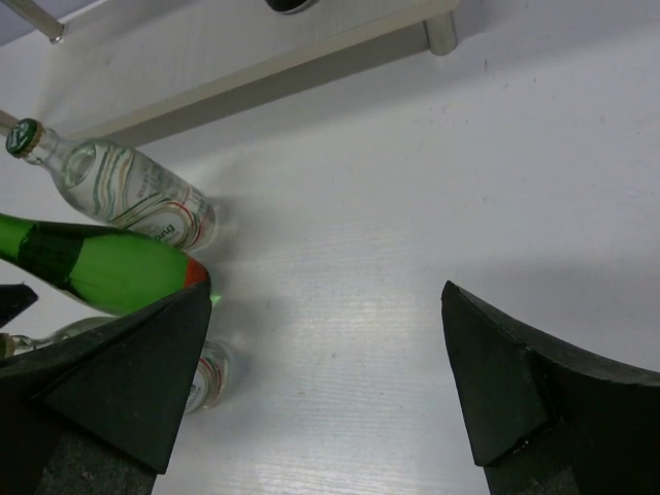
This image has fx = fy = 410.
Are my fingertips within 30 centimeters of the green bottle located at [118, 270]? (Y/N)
Y

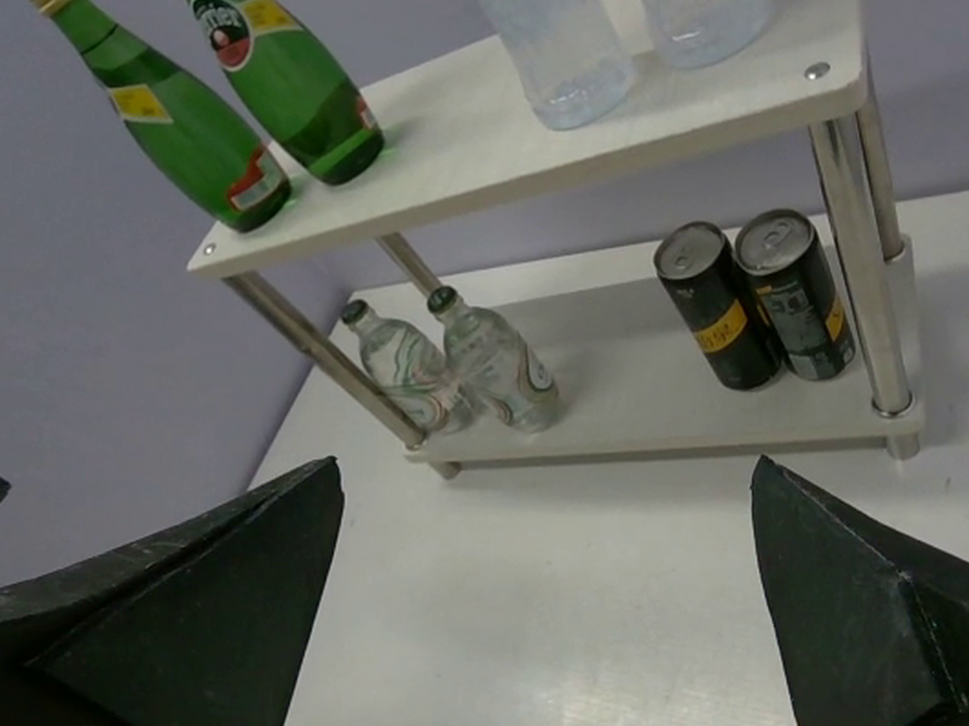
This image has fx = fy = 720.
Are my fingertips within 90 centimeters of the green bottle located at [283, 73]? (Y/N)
Y

